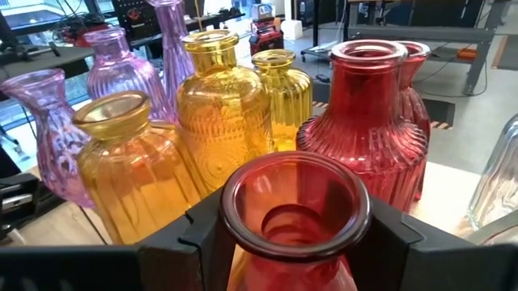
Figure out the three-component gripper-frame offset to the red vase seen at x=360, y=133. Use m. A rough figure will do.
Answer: right by 0.03 m, up by 0.02 m, forward by 0.01 m
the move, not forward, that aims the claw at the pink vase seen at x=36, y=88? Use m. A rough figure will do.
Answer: left by 0.17 m, up by 0.03 m
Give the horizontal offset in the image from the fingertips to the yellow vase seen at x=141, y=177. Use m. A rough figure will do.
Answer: left by 0.07 m
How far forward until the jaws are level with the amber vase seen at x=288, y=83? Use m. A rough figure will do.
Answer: 0.12 m
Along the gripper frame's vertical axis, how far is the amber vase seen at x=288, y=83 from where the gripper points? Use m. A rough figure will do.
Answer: up by 0.03 m
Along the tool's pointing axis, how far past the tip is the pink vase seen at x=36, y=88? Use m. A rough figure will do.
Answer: 0.09 m
